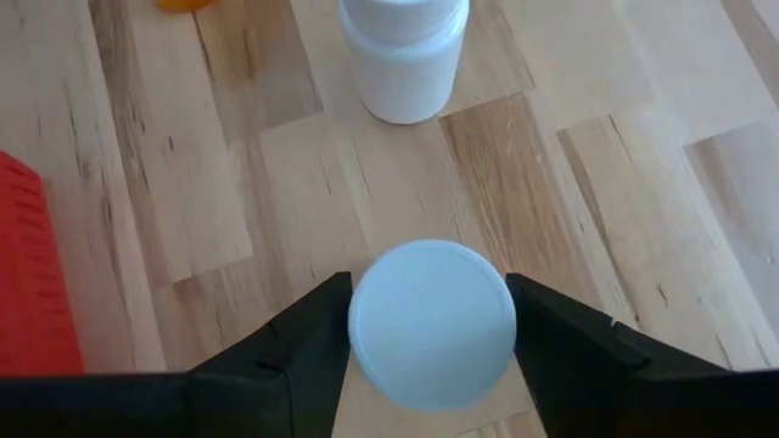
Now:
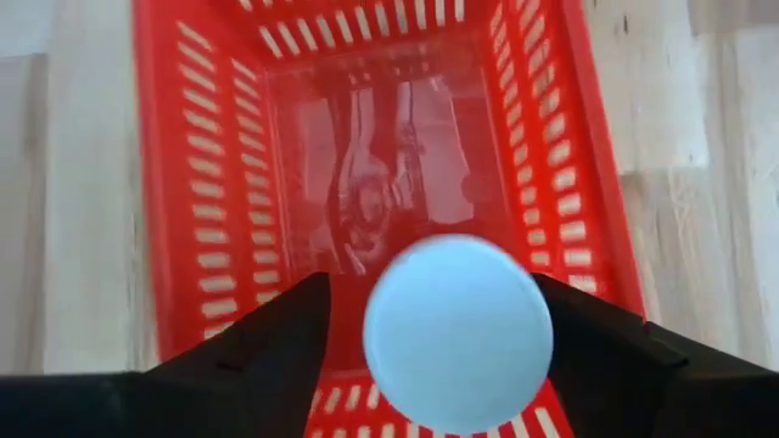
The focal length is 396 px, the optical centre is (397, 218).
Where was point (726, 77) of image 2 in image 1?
[256, 173]
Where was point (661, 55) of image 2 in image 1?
[202, 165]
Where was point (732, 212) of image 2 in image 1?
[276, 292]
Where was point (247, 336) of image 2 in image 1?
on the gripper
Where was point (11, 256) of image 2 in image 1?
out of view
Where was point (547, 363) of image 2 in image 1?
on the gripper
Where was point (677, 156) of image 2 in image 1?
[225, 252]
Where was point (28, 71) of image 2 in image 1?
out of view
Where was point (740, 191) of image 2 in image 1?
[280, 271]
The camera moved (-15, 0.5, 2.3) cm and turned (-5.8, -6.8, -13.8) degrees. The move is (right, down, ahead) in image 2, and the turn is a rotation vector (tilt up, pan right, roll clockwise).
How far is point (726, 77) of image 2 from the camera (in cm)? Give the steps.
Same point in image 1: (256, 173)
Lens distortion: small
With the camera's turn undone = (256, 173) rotated by (5.8, 6.8, 13.8) degrees = (324, 108)
Disparity in x = 324 - 726 = -402 px
Pixels from centre = 324 - 397 = -73 px
Depth = (focal length × move right - pixels from centre × move ahead) / disparity = (396 × (-15) - (-73) × 2.3) / (-402) = (-5940 - (-167.9)) / (-402) = -5772.1 / (-402) = 14.4 cm
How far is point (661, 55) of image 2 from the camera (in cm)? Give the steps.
Same point in image 1: (202, 165)
Lens distortion: small
With the camera's turn undone = (202, 165) rotated by (5.8, 6.8, 13.8) degrees = (275, 89)
Disparity in x = 275 - 661 = -386 px
Pixels from centre = 275 - 397 = -122 px
Depth = (focal length × move right - pixels from centre × move ahead) / disparity = (396 × (-15) - (-122) × 2.3) / (-386) = (-5940 - (-280.6)) / (-386) = -5659.4 / (-386) = 14.7 cm
